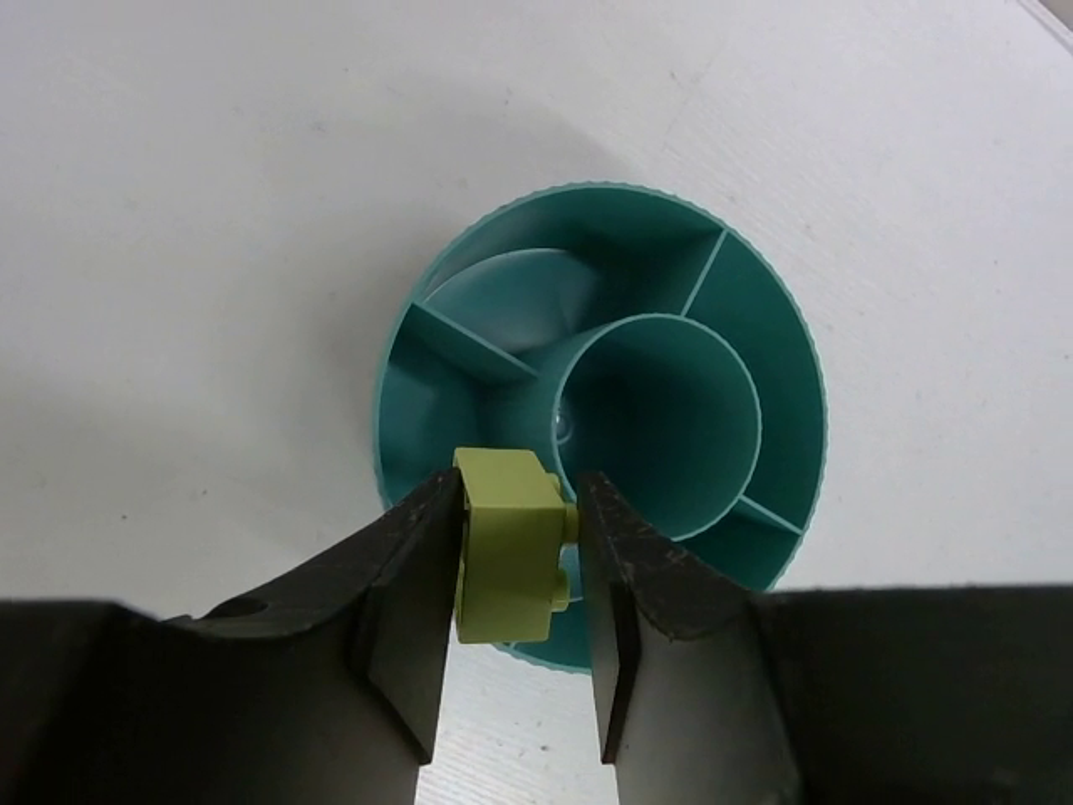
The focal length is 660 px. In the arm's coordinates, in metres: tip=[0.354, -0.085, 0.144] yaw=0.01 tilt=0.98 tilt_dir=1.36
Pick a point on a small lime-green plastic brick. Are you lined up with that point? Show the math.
Small lime-green plastic brick: at (512, 586)
Where the gripper would land if it went straight down: (515, 483)
Offset right in the image ≈ -0.005 m
Offset up in the image ≈ -0.020 m
Image right, in the arm's axes = (cos(yaw), sin(yaw)) = (cos(0.01), sin(0.01)) = (1.000, 0.010)
Image up, in the arm's axes = (-sin(yaw), cos(yaw)) = (-0.010, 1.000)
Move = offset right × image right + offset up × image up = -0.005 × (1.000, 0.010) + (-0.020) × (-0.010, 1.000) = (-0.005, -0.020) m
Goal = tip + move = (0.354, -0.085) + (-0.005, -0.020) = (0.349, -0.105) m
Length of the move = √((-0.005)² + (-0.020)²) = 0.021 m
Lined up (within 0.02 m)? 0.021 ≥ 0.02, so no
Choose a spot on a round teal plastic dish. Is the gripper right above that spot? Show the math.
Round teal plastic dish: at (616, 364)
Where the gripper would land if it went straight down: (515, 483)
Offset right in the image ≈ 0.055 m
Offset up in the image ≈ 0.037 m
Image right, in the arm's axes = (cos(yaw), sin(yaw)) = (cos(0.01), sin(0.01)) = (1.000, 0.010)
Image up, in the arm's axes = (-sin(yaw), cos(yaw)) = (-0.010, 1.000)
Move = offset right × image right + offset up × image up = 0.055 × (1.000, 0.010) + 0.037 × (-0.010, 1.000) = (0.055, 0.038) m
Goal = tip + move = (0.354, -0.085) + (0.055, 0.038) = (0.409, -0.047) m
Length of the move = √(0.055² + 0.038²) = 0.067 m
Lined up (within 0.02 m)? 0.067 ≥ 0.02, so no
